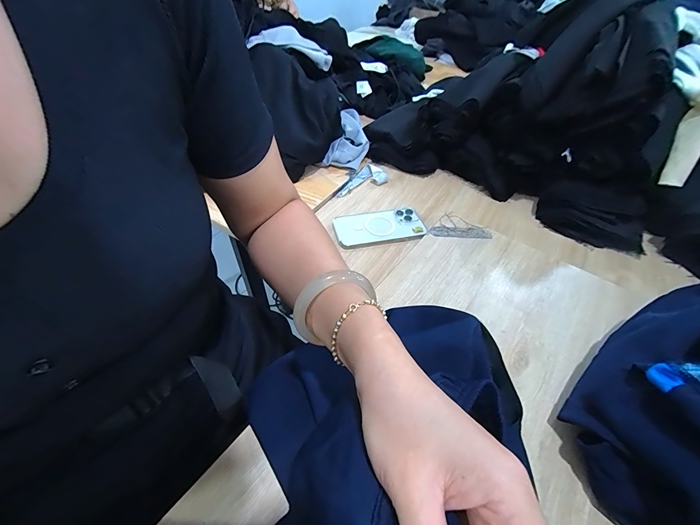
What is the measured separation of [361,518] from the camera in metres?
0.147

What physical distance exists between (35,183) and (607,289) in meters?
0.583

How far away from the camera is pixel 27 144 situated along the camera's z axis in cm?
13.6

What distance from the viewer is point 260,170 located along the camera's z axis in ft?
0.873

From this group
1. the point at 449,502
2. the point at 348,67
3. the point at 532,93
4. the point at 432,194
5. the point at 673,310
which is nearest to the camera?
the point at 449,502

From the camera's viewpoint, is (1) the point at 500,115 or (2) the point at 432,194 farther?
(2) the point at 432,194

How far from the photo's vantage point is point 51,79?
13.5cm

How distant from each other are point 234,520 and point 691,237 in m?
0.744

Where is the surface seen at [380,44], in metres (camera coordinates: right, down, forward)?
(0.110, -0.786, 1.121)

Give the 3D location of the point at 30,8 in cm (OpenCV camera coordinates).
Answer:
(-12.7, -10.1, 12.4)

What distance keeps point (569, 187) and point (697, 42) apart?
33.5 centimetres

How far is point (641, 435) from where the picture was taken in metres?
0.244

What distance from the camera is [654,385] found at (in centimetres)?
24.9

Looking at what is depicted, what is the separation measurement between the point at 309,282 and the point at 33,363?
0.534 ft

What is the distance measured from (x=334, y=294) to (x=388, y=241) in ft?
1.104

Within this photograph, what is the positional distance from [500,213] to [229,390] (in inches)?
22.61

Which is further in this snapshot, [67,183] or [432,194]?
[432,194]

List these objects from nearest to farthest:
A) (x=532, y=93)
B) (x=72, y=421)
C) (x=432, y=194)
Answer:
(x=72, y=421) → (x=532, y=93) → (x=432, y=194)

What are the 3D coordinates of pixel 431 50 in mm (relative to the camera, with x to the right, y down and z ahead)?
(354, -918, 1346)

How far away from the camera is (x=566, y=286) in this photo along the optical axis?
1.437ft

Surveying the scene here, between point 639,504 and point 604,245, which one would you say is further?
point 604,245

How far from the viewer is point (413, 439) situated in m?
0.147

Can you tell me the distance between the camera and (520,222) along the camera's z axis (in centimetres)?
60.3
